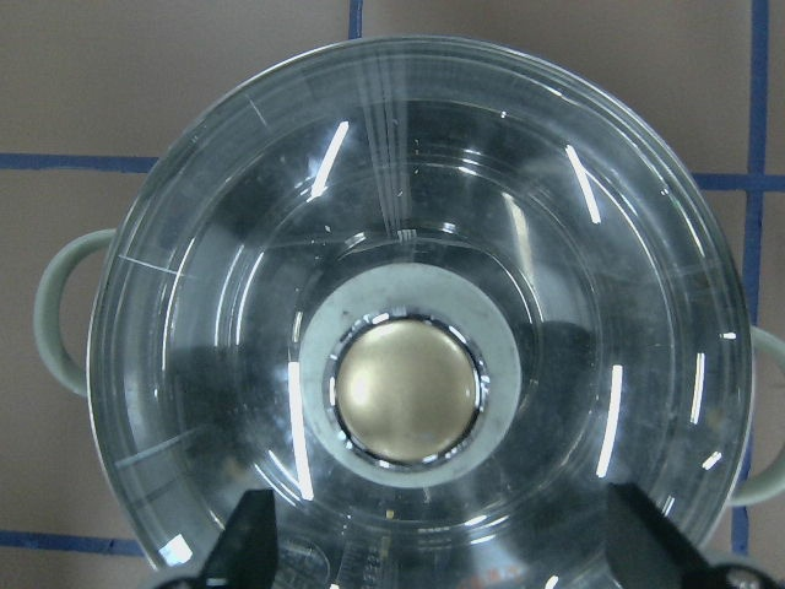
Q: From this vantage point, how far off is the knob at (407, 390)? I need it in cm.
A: 14.2 cm
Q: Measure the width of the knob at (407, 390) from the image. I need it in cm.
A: 3.7 cm
